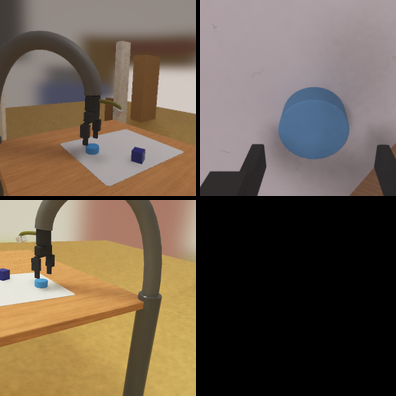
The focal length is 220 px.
- What's the depth to pixel column 223, row 109? Report lengths in cm. Roughly is fine. Digits only.
= 18
- Report the depth value at the cylinder at column 314, row 123. Report lengths in cm. Roughly is fine. Digits only.
= 15
- depth of pixel column 345, row 86
Report lengths in cm. Roughly is fine. Digits only.
= 16
- distance from camera to pixel column 269, row 114? Report lengths in cm. Roughly is fine. Digits only.
= 18
- Camera-to-pixel column 311, row 163 range? Report lengths in cm. Roughly is fine. Digits only.
= 20
- please estimate depth for pixel column 305, row 72
Report lengths in cm. Roughly is fine. Digits only.
= 16
